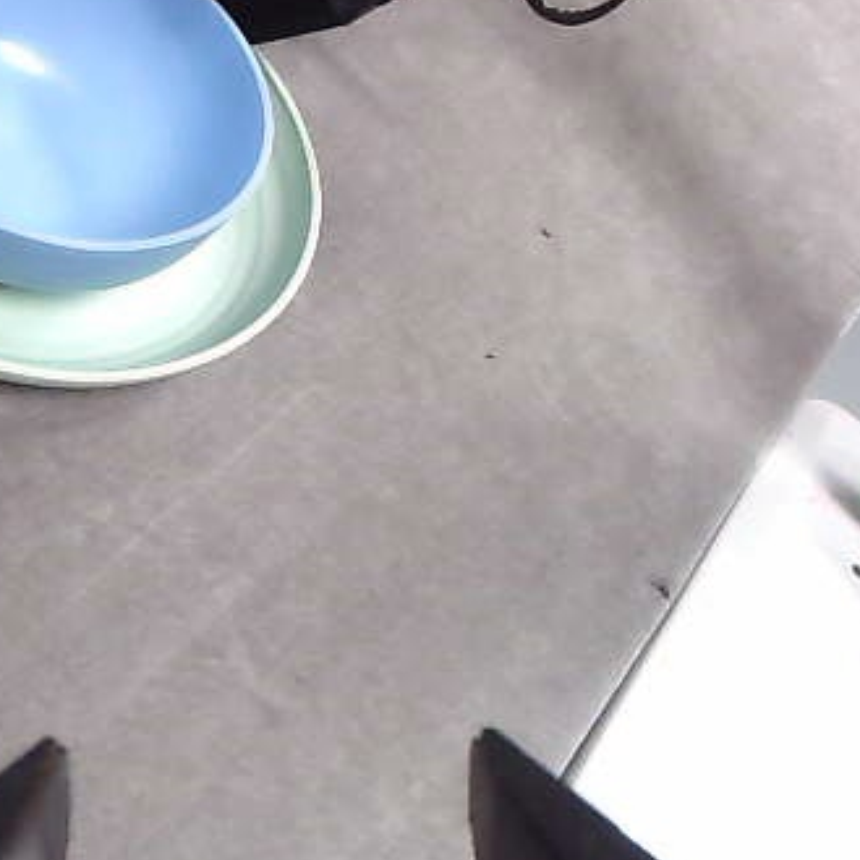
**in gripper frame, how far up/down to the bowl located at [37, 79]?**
up by 5.8 cm

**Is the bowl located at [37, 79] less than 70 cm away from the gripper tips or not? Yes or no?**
yes

